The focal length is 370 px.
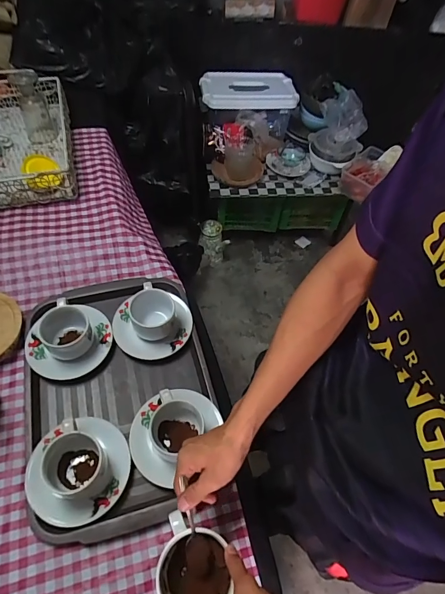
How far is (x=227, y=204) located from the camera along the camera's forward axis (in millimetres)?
1438

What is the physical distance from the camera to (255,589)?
39.4cm

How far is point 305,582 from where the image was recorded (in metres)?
1.019

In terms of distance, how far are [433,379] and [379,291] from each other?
9.6 centimetres

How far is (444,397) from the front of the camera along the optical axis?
295mm

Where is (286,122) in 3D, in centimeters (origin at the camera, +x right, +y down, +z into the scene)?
(26.0, -70.5, 148.9)

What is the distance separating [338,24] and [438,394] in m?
1.737

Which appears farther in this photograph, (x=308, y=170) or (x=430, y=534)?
(x=308, y=170)

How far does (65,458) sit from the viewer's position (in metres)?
0.551

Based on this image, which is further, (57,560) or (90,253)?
(90,253)

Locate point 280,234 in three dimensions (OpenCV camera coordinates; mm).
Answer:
(278, -303, 1771)

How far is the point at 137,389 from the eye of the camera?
0.645 meters

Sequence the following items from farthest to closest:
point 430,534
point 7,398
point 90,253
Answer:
point 90,253 → point 7,398 → point 430,534

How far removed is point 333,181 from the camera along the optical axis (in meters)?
1.483

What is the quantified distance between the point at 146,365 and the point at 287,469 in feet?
0.998

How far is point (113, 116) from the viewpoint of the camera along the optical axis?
106.8 centimetres

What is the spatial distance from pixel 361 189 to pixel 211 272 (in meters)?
0.698

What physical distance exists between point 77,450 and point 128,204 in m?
0.547

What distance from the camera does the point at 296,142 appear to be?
5.244ft

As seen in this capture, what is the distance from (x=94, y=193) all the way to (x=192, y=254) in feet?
2.083

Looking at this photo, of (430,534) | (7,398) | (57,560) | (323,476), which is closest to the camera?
(430,534)

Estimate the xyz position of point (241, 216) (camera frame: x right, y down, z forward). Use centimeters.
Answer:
(8.1, -34.2, 155.5)

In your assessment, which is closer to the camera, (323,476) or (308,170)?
(323,476)
